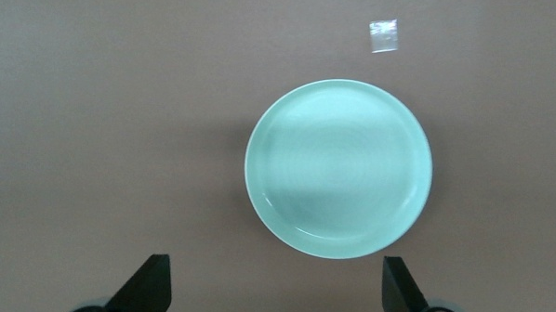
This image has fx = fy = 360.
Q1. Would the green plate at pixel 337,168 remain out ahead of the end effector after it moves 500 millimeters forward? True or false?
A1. false

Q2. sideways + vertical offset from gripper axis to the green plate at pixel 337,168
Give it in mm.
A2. 48 millimeters to the right and 3 millimeters up, then it's aligned.

